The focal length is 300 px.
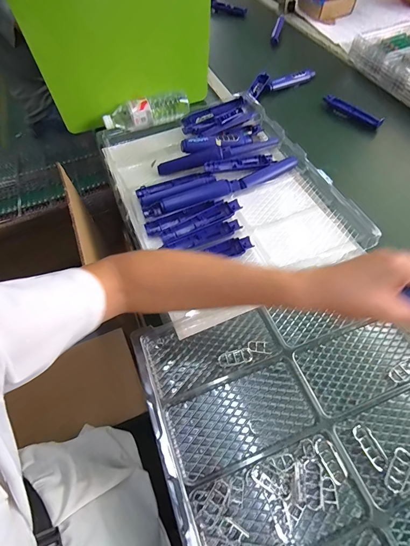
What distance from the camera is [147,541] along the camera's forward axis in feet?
1.396

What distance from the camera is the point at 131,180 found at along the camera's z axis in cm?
68.2

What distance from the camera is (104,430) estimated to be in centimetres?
54.0

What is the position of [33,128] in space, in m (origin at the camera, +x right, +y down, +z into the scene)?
(-0.796, -0.671, 1.396)

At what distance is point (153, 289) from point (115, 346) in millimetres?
316

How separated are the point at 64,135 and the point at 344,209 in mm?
1150

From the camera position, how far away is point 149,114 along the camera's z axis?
2.574 feet

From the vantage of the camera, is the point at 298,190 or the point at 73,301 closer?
the point at 73,301

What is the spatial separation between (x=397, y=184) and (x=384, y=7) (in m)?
0.877

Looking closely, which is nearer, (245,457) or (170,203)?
(245,457)

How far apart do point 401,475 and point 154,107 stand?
0.887m

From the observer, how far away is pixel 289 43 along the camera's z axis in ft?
3.833

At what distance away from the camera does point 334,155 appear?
0.921 m

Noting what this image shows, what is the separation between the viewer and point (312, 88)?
43.55 inches

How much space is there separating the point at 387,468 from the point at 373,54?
106.4 centimetres

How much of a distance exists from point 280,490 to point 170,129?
31.55 inches

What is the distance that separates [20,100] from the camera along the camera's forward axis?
4.252ft

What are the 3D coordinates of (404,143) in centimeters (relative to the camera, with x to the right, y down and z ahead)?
(54.2, -35.3, 81.9)

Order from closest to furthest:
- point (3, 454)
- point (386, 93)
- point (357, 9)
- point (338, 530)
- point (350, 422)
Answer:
1. point (3, 454)
2. point (338, 530)
3. point (350, 422)
4. point (386, 93)
5. point (357, 9)

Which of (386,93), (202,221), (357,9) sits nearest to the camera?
(202,221)

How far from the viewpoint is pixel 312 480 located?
378mm

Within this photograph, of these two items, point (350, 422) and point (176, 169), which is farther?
point (176, 169)

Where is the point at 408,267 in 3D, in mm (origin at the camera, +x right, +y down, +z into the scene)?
(197, -5, 291)
